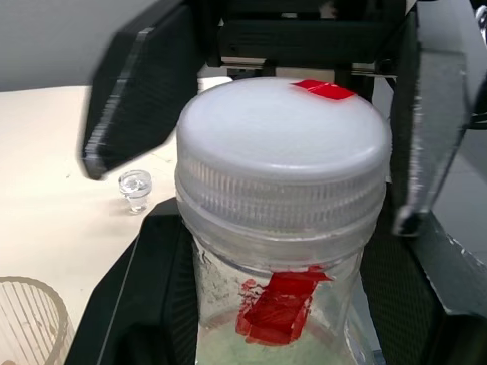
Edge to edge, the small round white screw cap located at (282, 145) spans 0.033 m.
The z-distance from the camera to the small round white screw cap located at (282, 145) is 0.059 m.
